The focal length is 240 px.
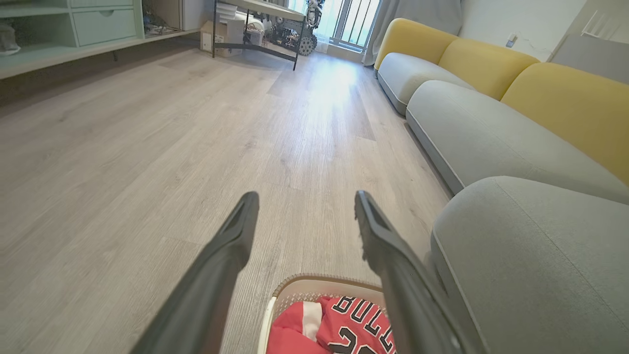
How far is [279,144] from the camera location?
3.706 ft

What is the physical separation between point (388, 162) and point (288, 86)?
1032 mm

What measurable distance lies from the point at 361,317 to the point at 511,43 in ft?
8.959

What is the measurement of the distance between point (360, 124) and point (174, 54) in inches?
59.71

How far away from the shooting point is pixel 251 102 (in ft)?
4.750

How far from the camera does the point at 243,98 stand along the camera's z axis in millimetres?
1455

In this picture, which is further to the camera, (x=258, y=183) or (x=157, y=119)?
(x=157, y=119)

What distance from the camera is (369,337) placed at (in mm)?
418

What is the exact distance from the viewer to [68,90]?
3.548 ft

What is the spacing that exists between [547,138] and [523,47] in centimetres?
153.7

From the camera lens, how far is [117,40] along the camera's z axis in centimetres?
120.1

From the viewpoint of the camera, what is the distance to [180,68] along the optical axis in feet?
5.310

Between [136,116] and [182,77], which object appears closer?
[136,116]

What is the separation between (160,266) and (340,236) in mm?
492

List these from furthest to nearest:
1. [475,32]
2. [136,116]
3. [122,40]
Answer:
[475,32] → [122,40] → [136,116]

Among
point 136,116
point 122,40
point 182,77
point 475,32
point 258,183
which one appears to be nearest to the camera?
point 258,183

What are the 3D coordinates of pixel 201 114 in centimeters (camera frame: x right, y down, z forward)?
(-54.6, -26.8, 118.4)

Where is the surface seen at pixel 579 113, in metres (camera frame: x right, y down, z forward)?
(1.343, -0.278, 1.127)

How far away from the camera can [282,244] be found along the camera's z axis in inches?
27.07

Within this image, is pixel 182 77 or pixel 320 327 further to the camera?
pixel 182 77

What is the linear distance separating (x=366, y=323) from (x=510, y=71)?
6.615 ft

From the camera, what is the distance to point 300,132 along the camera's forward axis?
1.284 metres

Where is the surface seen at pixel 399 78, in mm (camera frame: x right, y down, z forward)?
(734, -762, 2007)
